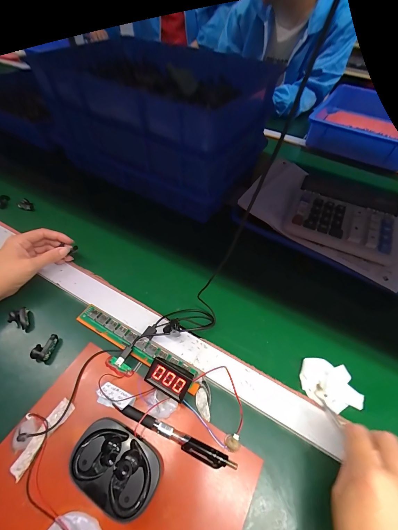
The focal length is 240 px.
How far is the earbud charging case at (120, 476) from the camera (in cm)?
24.2
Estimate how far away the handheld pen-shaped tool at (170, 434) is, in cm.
26.3
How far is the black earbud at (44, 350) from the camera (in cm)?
34.2
